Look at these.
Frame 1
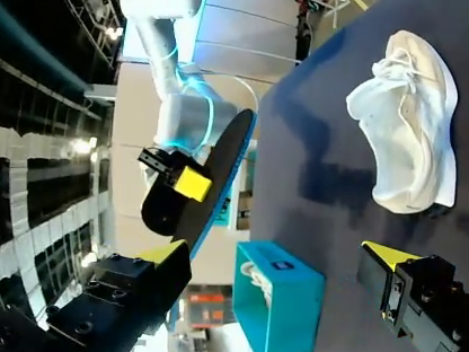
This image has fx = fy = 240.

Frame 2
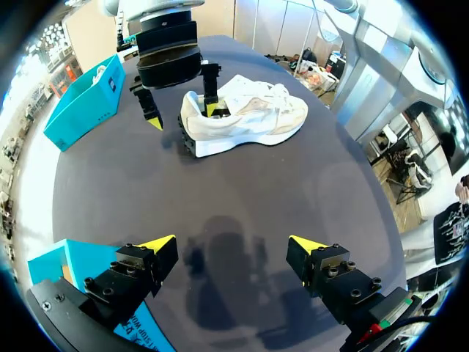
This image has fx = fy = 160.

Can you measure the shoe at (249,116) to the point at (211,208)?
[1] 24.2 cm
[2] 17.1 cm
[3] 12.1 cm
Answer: [2] 17.1 cm
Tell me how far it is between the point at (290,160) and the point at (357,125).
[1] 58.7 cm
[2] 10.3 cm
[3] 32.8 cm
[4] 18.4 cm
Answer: [1] 58.7 cm
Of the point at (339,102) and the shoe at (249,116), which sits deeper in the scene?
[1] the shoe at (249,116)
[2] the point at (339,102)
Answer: [2] the point at (339,102)
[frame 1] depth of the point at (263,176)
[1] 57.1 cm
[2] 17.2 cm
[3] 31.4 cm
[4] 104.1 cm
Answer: [4] 104.1 cm
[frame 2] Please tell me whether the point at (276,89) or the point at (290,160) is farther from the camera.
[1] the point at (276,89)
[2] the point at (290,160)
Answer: [2] the point at (290,160)
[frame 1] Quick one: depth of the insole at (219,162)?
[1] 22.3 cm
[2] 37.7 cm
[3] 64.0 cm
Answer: [1] 22.3 cm
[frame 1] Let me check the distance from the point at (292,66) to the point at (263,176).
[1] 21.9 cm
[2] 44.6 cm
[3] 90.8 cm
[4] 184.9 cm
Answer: [4] 184.9 cm
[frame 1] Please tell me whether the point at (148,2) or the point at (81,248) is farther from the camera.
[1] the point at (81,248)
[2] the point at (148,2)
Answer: [1] the point at (81,248)
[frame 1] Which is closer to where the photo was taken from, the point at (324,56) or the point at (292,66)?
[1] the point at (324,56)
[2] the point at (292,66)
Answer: [1] the point at (324,56)
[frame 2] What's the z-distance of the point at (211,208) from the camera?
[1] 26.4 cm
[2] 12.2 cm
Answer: [1] 26.4 cm
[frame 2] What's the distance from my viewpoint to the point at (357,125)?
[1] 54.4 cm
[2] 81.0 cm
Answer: [1] 54.4 cm
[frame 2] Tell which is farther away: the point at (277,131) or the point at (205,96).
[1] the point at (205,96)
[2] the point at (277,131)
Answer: [2] the point at (277,131)
